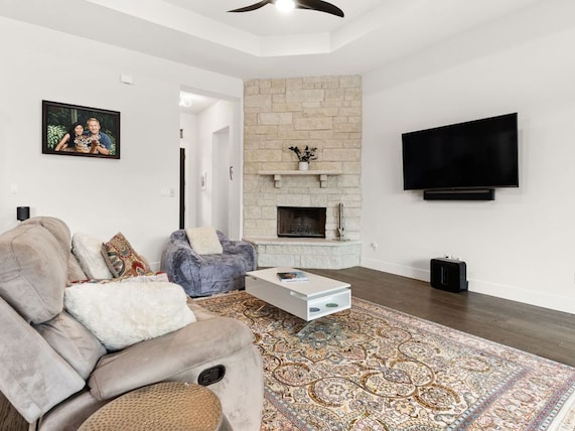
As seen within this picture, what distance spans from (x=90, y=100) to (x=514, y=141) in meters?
4.86

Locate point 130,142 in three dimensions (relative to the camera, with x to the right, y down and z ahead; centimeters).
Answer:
(-208, -97, 442)

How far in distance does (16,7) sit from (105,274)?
2976mm

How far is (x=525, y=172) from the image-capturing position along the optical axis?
3350 mm

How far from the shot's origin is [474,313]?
3038mm

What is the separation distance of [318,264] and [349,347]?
2.62 metres

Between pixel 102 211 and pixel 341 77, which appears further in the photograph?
pixel 341 77

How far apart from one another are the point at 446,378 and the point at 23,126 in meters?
4.69

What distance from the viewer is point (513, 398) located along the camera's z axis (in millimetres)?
1739

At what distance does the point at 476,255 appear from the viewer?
3.78m

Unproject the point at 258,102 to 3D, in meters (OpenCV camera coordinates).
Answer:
(-0.48, -1.87, 5.43)

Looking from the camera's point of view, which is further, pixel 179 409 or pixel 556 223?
pixel 556 223

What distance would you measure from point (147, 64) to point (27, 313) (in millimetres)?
4299

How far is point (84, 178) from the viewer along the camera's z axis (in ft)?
13.5

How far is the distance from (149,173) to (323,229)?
9.18 ft

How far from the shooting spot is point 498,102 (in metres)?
3.55

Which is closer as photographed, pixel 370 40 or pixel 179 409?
pixel 179 409

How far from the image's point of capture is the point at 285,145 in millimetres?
5383

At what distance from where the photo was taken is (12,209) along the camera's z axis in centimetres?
369

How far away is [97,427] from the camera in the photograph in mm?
883

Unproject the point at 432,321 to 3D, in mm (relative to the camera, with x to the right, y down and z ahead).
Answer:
(1277, 933, 2836)

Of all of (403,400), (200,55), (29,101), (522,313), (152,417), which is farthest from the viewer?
(200,55)

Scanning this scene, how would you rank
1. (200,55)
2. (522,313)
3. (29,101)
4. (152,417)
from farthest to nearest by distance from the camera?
1. (200,55)
2. (29,101)
3. (522,313)
4. (152,417)
